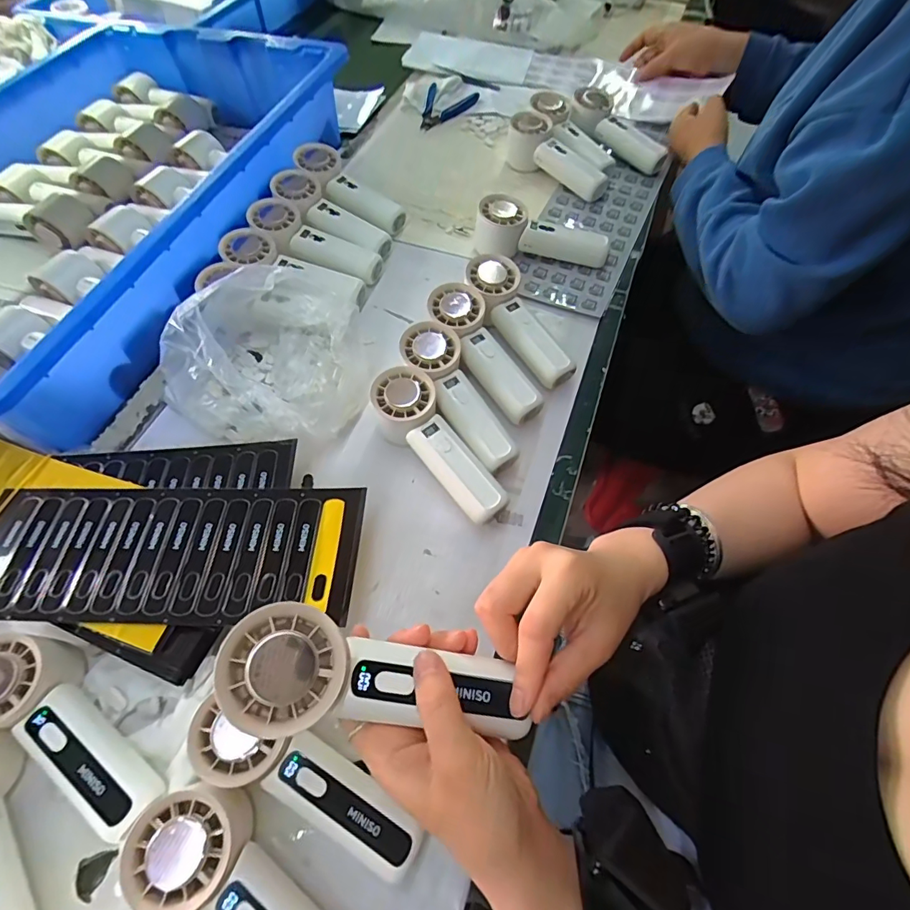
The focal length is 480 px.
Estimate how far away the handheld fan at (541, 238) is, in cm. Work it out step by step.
Opposite edges: (475, 222), (608, 238)
Real span ≈ 16.4 cm
Span in the image = √((608 - 475)² + (238 - 222)²) = 134 px
Distance from the camera = focal length · real span / span in the image = 480 · 16.4 / 134 = 58.7 cm
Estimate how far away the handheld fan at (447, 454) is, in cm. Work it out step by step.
Opposite edges: (384, 370), (485, 523)
Real span ≈ 15.8 cm
Span in the image = √((485 - 384)² + (523 - 370)²) = 183 px
Distance from the camera = focal length · real span / span in the image = 480 · 15.8 / 183 = 41.4 cm
